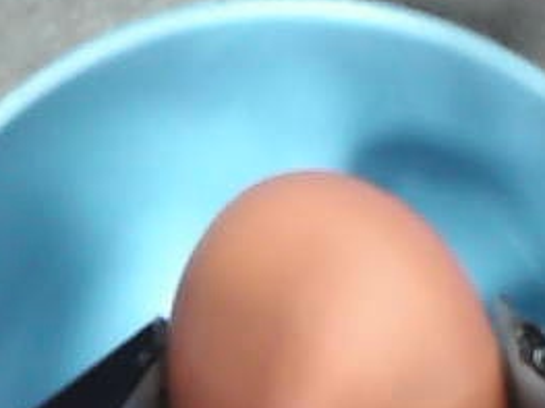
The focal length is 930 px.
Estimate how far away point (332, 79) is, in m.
0.143
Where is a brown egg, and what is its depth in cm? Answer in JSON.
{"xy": [340, 406], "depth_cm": 9.7}
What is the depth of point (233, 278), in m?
0.108
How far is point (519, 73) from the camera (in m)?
0.126
